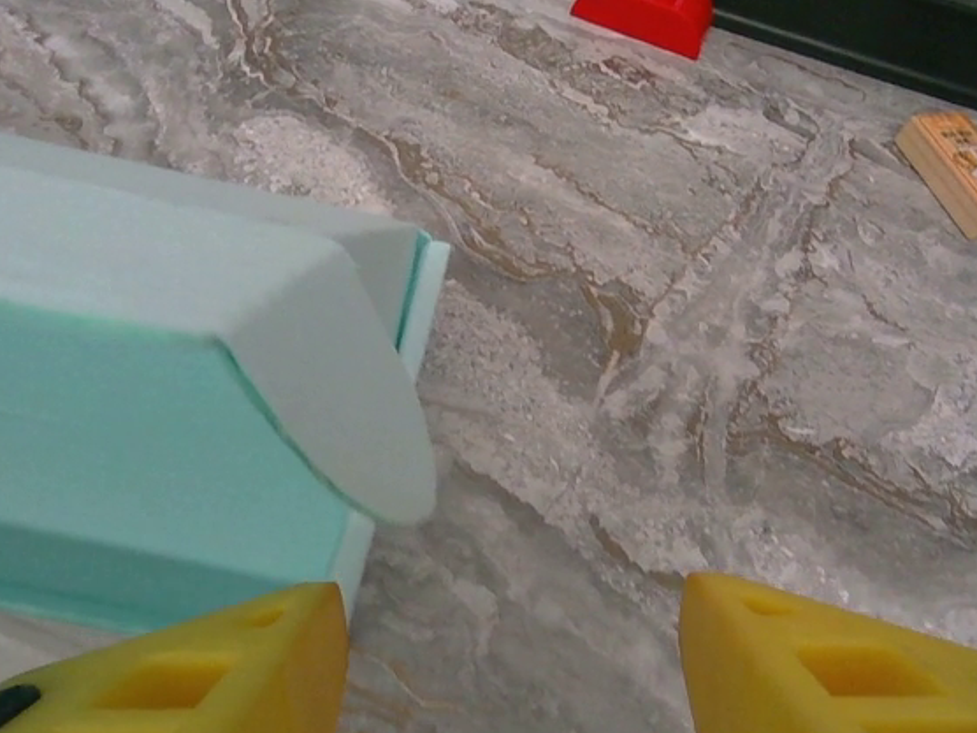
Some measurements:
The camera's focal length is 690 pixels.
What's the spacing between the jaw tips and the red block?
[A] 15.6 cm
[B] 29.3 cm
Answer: B
